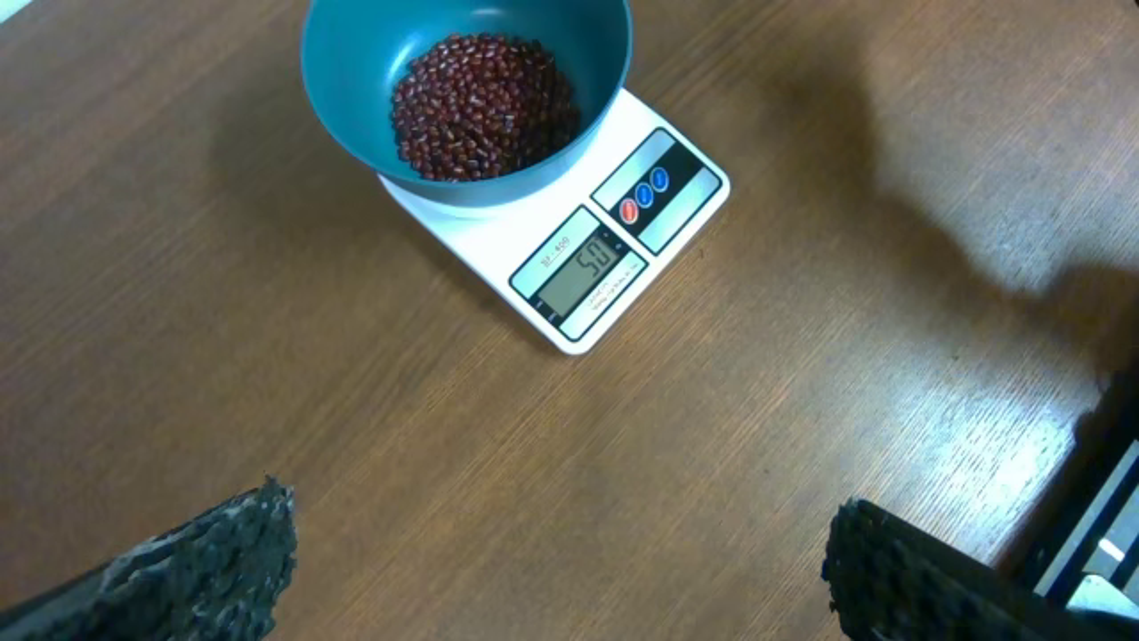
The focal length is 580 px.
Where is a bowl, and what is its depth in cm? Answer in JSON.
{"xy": [365, 36], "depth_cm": 33.1}
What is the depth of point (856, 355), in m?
0.35
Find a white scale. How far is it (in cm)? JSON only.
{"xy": [566, 248], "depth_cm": 34.9}
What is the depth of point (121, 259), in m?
0.38
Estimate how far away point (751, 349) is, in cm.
35.3
